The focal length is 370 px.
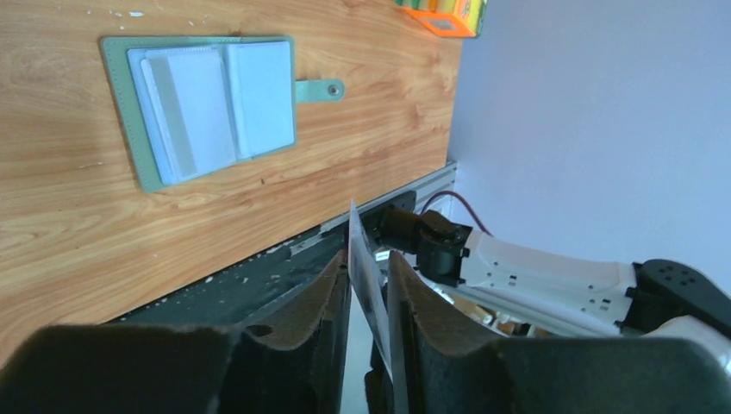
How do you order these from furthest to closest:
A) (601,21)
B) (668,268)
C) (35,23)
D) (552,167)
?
(552,167)
(601,21)
(668,268)
(35,23)

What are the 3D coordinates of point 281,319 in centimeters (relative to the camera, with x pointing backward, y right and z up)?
(-7.8, -1.9, -2.3)

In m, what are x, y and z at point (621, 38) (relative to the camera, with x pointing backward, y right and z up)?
(-0.599, 0.405, 0.280)

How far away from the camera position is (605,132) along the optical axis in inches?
25.58

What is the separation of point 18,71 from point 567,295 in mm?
523

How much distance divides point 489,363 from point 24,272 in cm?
29.6

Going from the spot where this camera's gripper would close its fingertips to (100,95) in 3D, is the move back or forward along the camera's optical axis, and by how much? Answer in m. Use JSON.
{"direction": "forward", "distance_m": 0.085}

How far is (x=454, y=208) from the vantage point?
0.87 m

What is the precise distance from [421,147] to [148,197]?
470mm

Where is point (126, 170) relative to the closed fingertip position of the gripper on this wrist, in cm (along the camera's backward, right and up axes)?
(-11.0, -17.1, 4.6)

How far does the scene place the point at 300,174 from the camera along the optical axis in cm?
41.3

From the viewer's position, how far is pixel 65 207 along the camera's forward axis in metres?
0.23

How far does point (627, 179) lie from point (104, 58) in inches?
29.56

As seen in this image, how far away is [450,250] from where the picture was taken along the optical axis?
49.0cm

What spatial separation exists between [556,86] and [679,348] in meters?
0.74

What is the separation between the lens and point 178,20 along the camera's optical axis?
0.26m

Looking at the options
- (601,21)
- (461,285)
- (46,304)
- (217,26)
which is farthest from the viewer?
(601,21)

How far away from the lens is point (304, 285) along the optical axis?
0.46 meters

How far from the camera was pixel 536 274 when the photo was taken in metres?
0.46

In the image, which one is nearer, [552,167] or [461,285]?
[461,285]

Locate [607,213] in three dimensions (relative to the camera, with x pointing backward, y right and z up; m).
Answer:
(-0.687, 0.437, -0.005)

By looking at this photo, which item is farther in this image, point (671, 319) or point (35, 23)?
point (671, 319)

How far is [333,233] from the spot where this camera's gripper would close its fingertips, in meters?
0.35

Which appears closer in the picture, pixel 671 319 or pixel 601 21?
pixel 671 319

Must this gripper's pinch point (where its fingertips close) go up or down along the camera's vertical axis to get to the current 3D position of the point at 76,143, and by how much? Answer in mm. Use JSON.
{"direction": "up", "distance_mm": 59}

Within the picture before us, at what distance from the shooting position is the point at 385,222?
0.56 metres

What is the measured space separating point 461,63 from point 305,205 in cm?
49.9
